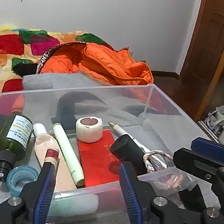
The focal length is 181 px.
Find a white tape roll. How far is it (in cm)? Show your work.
Location: (89, 129)
Opposite edges: (75, 130), (103, 130)
Size in the image = 103 − 75 = 28 px
Physical size ≈ 3.9 cm
Distance = focal length × physical size / size in the image = 181 × 3.9 / 28 = 25.2 cm
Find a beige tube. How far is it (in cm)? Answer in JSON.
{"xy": [44, 144], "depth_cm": 23.7}
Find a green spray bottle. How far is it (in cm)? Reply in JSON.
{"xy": [13, 137], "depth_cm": 20.4}
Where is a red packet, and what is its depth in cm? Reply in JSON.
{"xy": [96, 157], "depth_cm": 22.7}
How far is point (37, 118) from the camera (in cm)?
25.9
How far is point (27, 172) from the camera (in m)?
0.194
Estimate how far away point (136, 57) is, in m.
2.031
